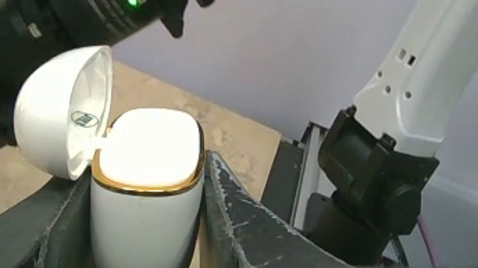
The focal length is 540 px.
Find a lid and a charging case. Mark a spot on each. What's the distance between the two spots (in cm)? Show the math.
Lid: pixel (63, 104), depth ≈ 11.0 cm
Charging case: pixel (146, 160), depth ≈ 11.1 cm
Offset across the image ≈ 2.0 cm
Depth offset = 11.1 − 11.0 = 0.1 cm
Straight-line distance = √(offset across the image² + depth offset²) = √(2.0² + 0.1²) = 2.0 cm
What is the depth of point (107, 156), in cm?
11.3
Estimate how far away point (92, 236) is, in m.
0.110
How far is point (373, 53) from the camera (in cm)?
72.0
